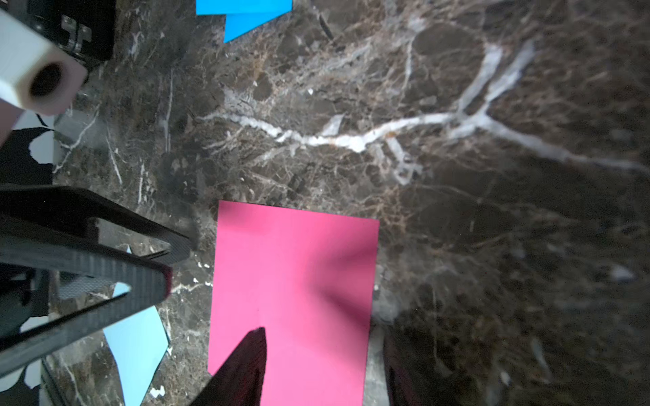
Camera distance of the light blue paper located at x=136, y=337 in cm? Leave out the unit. 23.4
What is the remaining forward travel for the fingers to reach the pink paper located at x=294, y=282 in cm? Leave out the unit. 3.4
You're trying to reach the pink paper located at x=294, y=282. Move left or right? left
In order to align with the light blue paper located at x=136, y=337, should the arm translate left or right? left
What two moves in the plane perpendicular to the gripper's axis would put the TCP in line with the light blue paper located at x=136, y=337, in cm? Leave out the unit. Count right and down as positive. (-19.2, 12.7)
